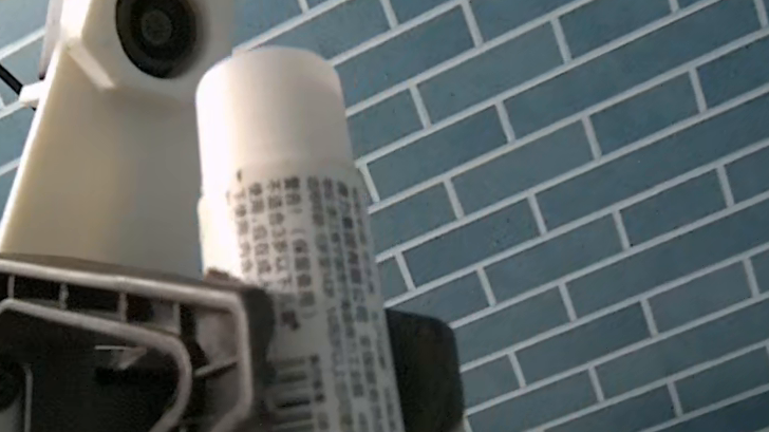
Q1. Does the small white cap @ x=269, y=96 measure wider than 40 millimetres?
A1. nope

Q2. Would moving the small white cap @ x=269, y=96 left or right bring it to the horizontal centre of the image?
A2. right

